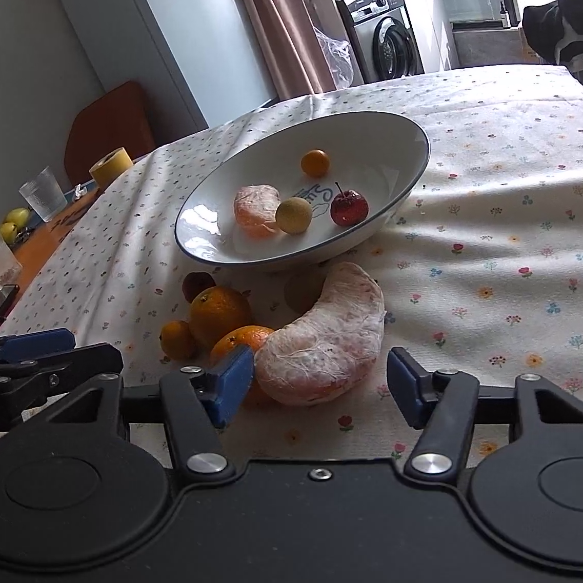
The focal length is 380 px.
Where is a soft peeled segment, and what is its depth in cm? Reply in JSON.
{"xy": [310, 361], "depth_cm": 16.3}
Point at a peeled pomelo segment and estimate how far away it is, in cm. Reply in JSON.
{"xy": [256, 204], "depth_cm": 29.6}
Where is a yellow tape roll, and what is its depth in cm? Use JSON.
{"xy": [117, 162], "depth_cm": 59.6}
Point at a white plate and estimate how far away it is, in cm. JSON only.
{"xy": [379, 153], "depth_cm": 30.5}
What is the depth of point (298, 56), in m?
1.201
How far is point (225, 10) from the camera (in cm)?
102.3
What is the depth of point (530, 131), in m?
0.288
